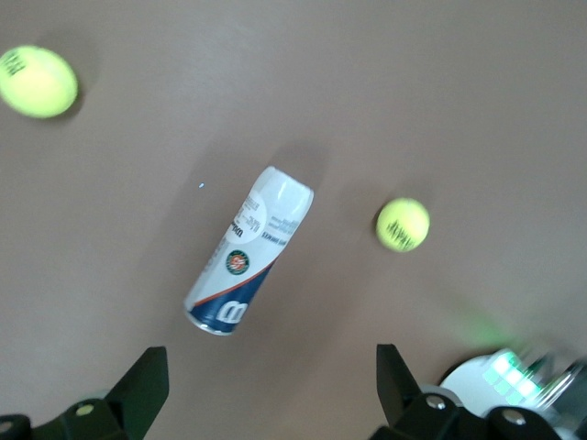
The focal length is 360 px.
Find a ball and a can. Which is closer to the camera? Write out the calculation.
Ball: at (38, 80), depth ≈ 34.9 cm
Can: at (271, 213), depth ≈ 41.3 cm
Depths: 34.9 < 41.3
Closer: ball
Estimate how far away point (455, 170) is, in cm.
52.3
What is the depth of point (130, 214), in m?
0.45
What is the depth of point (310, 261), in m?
0.52
